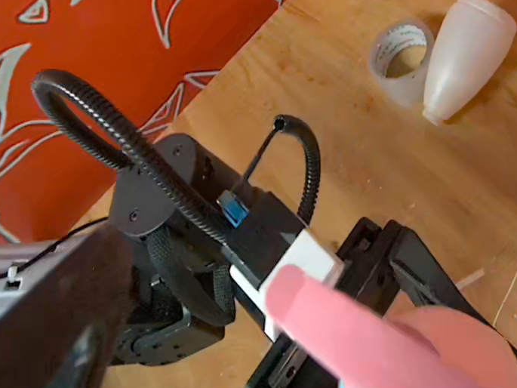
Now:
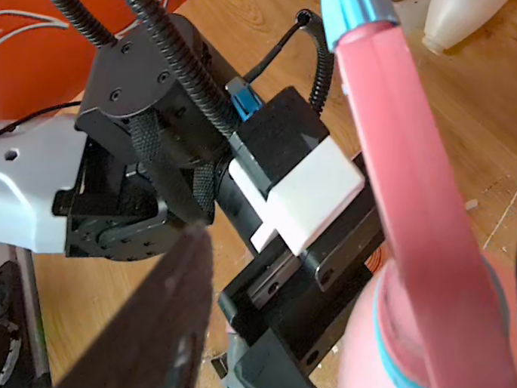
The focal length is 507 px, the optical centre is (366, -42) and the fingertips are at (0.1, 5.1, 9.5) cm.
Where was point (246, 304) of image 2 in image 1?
out of view
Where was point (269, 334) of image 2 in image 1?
out of view
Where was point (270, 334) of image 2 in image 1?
out of view
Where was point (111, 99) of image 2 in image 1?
[130, 219]
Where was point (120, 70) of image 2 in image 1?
[136, 192]
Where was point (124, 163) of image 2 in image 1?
[148, 274]
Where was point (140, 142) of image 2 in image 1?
[156, 256]
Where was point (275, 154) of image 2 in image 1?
[260, 254]
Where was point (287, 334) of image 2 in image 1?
out of view
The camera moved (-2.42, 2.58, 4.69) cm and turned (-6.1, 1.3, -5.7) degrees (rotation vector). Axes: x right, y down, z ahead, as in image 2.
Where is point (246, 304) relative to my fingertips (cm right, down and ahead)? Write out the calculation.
Same point in image 1: out of view, so can't triangulate
Estimated depth ≈ 22.6 cm
Right of the camera ≈ -5.3 cm
Down from the camera ≈ 14.4 cm
From the fingertips = (right, down, depth) - fingertips = (-5.3, 14.4, 22.6) - (0.1, 5.1, 9.5) = (-5.4, 9.3, 13.1) cm
Is that point where the fingertips would close? no
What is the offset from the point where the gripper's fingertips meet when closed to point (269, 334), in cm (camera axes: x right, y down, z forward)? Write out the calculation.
Same point in image 1: out of view, so can't triangulate
Estimated depth ≈ 20.9 cm
Right of the camera ≈ -4.0 cm
Down from the camera ≈ 14.5 cm
From the fingertips = (right, down, depth) - fingertips = (-4.0, 14.5, 20.9) - (0.1, 5.1, 9.5) = (-4.1, 9.4, 11.4) cm
Is that point where the fingertips would close? no
